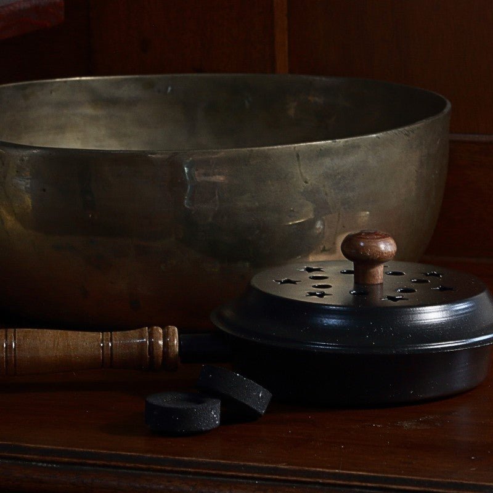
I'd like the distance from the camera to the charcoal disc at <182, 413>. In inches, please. 26.5
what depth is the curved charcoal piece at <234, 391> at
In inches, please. 26.8
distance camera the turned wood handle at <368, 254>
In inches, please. 28.4
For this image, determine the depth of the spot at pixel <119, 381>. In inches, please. 30.2
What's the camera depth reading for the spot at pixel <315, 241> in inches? 31.8
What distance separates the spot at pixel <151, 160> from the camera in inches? 30.3
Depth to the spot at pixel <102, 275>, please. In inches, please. 31.5
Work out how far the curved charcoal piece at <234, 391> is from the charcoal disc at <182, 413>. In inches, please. 1.0
